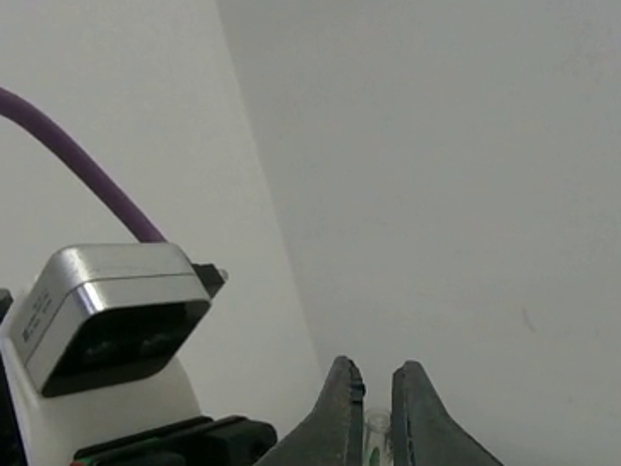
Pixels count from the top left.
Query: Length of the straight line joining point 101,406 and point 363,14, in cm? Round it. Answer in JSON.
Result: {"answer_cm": 59}
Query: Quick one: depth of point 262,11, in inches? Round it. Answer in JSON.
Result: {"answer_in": 32}
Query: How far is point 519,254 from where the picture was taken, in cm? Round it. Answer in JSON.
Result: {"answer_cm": 65}
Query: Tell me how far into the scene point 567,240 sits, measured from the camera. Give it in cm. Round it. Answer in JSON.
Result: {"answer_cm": 61}
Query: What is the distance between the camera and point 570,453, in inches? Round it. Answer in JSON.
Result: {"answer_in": 27}
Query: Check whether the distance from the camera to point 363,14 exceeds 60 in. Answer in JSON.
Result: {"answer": false}
